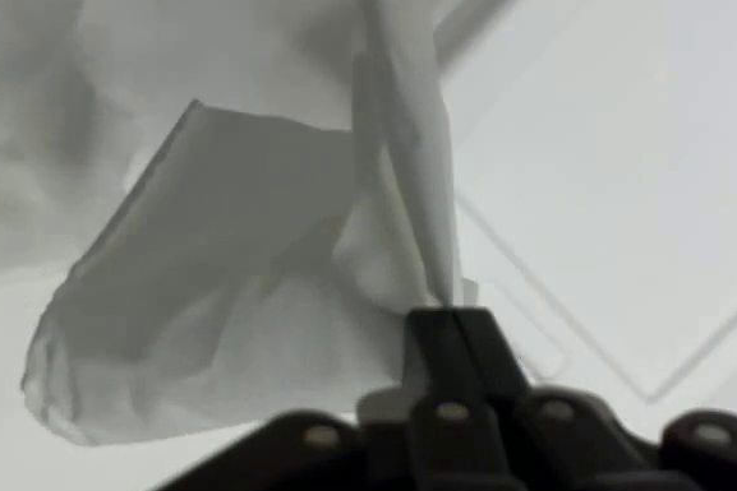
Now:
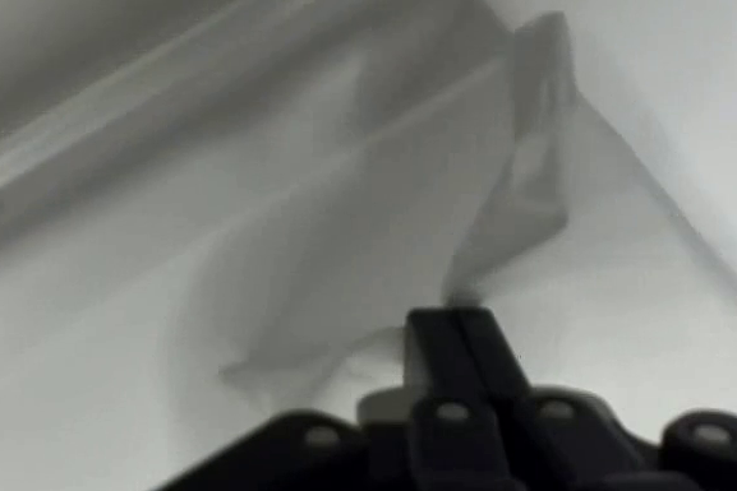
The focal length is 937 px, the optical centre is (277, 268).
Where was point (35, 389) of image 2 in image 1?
[515, 102]
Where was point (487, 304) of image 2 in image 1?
moved
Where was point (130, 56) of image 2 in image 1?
out of view
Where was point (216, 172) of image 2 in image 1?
out of view
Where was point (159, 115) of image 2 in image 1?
out of view
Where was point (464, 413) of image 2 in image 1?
on the gripper
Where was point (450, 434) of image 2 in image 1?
on the gripper
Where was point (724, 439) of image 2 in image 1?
on the gripper
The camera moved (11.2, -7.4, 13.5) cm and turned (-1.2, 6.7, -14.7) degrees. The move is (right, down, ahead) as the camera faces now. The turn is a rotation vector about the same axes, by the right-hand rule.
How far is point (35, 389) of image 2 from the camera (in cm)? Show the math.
Same point in image 1: (515, 102)
Lens distortion: small
With the camera's turn undone = (515, 102) rotated by (1.2, -6.7, 14.7) degrees = (439, 137)
Disparity in x = 439 - 35 = 404 px
Pixels from centre = 439 - 277 = 162 px
Depth = (focal length * move right - pixels from centre * move ahead) / disparity = (937 * 11.2 - 162 * 13.5) / 404 = (10494.4 - 2187) / 404 = 8307.4 / 404 = 20.6 cm
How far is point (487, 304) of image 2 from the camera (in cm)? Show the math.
Same point in image 1: it moved, so can't triangulate
Depth ≈ 17.4 cm
